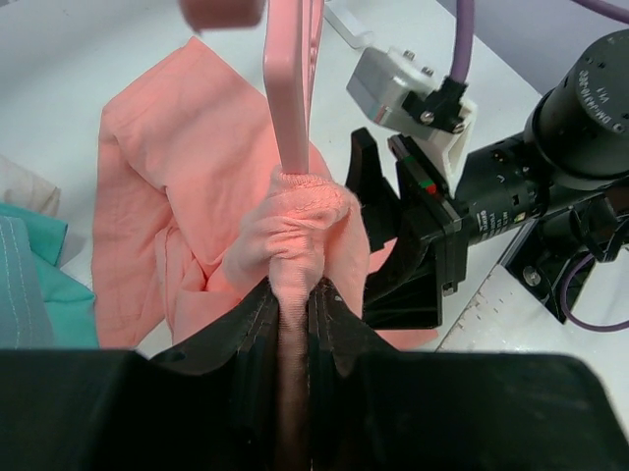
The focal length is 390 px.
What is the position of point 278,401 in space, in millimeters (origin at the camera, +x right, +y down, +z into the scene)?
(-8, 40, 96)

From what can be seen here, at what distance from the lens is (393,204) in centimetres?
27.0

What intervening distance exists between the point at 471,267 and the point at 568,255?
147 millimetres

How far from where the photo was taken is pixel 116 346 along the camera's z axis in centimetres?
39.4

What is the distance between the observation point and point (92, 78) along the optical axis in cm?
48.1

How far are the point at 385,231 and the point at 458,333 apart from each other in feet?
0.91

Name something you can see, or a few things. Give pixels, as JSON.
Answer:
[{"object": "hanger", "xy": [292, 88]}]

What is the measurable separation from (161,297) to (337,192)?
35.5cm

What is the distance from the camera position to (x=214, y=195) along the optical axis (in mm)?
454

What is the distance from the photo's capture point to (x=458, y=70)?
17.1 cm

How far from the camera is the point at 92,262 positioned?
0.41 metres

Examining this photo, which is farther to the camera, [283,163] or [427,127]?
[427,127]

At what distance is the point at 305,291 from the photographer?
0.374 ft

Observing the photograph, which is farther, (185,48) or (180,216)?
(185,48)

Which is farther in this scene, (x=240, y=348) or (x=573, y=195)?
(x=573, y=195)

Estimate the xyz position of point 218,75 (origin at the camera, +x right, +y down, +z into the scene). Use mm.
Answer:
(-127, -229, 525)

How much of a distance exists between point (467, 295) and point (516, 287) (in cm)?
8.2

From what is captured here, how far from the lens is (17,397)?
3.1 centimetres
